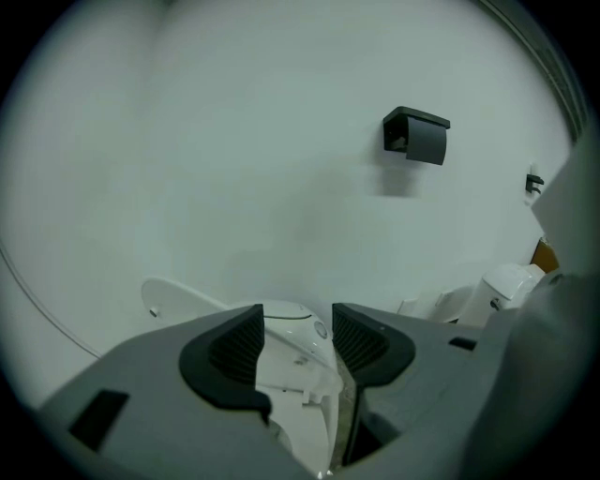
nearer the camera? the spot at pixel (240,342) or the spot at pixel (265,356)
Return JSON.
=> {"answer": "spot at pixel (240,342)"}
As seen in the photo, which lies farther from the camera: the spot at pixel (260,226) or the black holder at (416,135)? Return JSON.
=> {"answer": "spot at pixel (260,226)"}
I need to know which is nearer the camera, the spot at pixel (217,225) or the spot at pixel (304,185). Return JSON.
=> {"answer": "spot at pixel (304,185)"}
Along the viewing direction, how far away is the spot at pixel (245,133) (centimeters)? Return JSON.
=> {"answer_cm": 38.4}
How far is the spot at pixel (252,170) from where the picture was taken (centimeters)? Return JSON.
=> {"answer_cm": 42.9}
